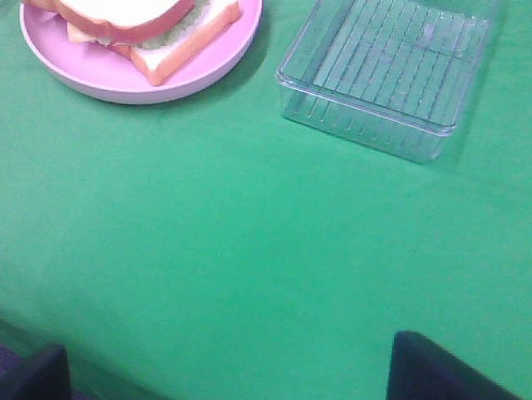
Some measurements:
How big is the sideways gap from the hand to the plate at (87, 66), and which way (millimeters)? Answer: Maybe 106 millimeters left.
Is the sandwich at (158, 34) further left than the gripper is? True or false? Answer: true
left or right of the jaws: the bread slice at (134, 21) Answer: Pretty sure it's left.
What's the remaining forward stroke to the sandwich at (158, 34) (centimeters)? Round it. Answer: Still 36 centimeters.
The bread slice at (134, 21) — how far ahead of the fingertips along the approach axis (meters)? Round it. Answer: Around 0.35 meters forward.
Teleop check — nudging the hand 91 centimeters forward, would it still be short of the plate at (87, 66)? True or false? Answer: false
